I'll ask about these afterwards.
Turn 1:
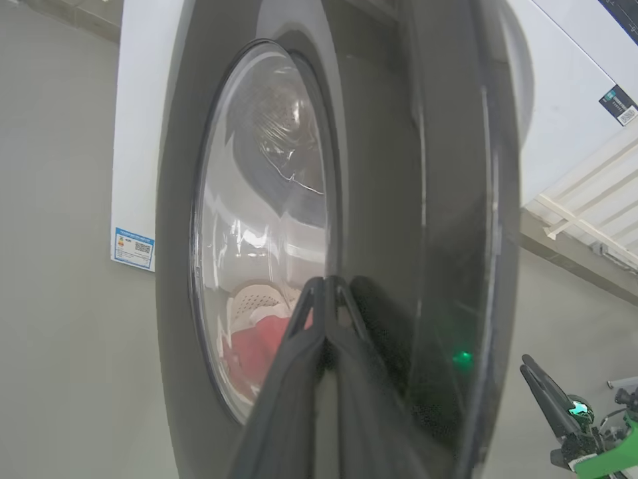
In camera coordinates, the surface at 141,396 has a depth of 0.597 m.
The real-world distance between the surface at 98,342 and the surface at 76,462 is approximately 0.198 m.
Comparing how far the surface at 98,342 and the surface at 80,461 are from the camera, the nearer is the surface at 80,461.
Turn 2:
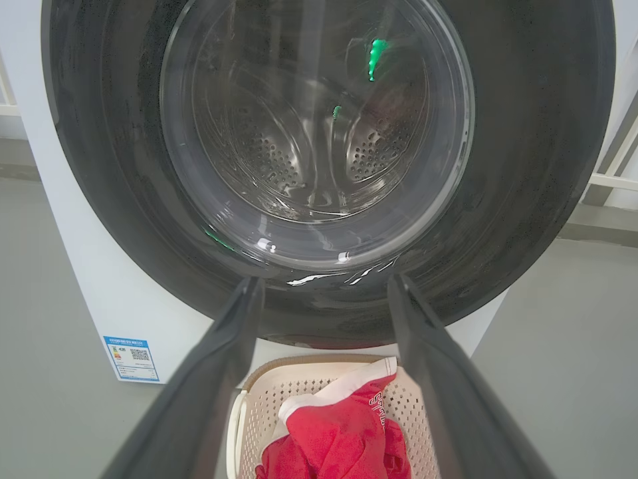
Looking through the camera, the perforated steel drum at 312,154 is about 0.391 m away.
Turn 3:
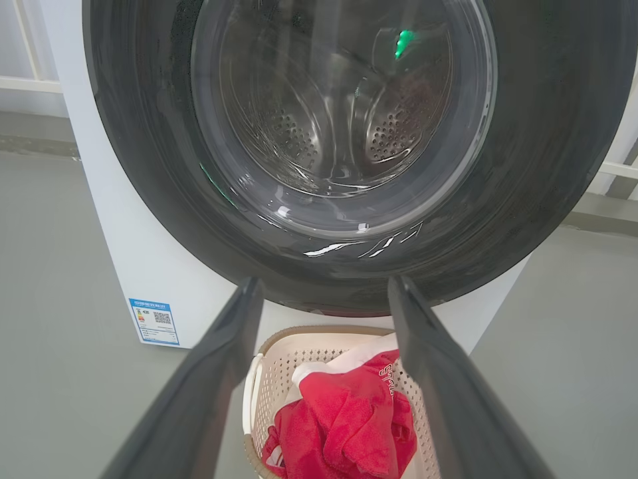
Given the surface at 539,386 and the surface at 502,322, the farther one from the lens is the surface at 502,322.
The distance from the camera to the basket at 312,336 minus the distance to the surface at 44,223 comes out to -0.333 m.
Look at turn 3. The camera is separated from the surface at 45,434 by 0.465 m.
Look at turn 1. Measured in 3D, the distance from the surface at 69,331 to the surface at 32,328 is 0.057 m.
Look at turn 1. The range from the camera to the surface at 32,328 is 0.577 m.
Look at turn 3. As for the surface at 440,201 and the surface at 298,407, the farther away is the surface at 298,407.
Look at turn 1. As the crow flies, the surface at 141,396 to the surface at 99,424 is 0.074 m.
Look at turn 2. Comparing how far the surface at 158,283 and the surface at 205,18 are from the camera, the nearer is the surface at 205,18.
